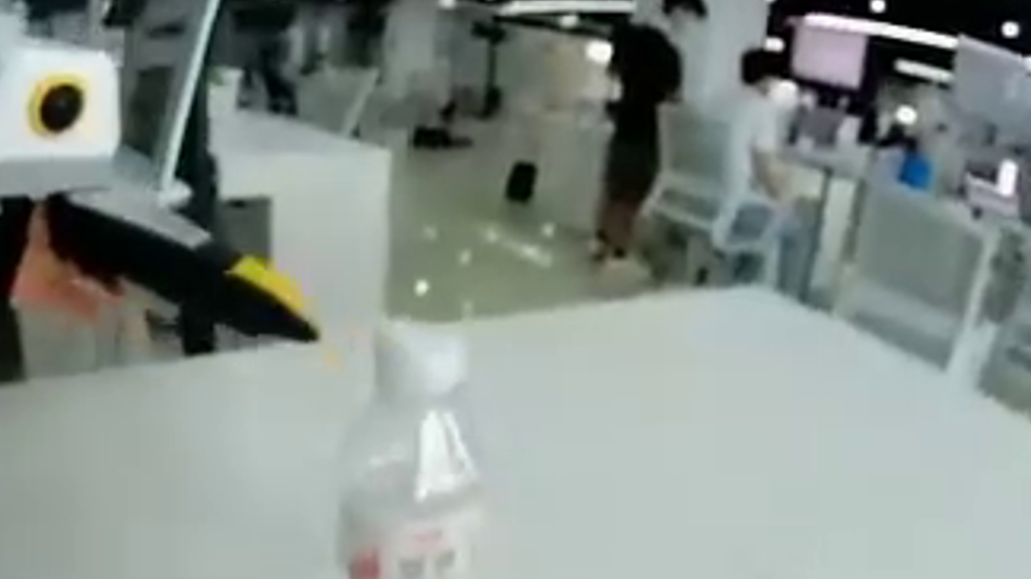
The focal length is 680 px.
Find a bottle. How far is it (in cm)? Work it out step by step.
Position in the image: (405, 469)
Opposite edges: (341, 489), (480, 496)
Size in the image = sqrt((480 - 341)^2 + (496 - 489)^2) = 139 px
True size ≈ 5.6 cm
Distance = focal length * true size / size in the image = 680 * 5.6 / 139 = 27.4 cm
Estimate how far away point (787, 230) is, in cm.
293.6
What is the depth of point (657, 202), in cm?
285.4
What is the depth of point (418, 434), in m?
0.252
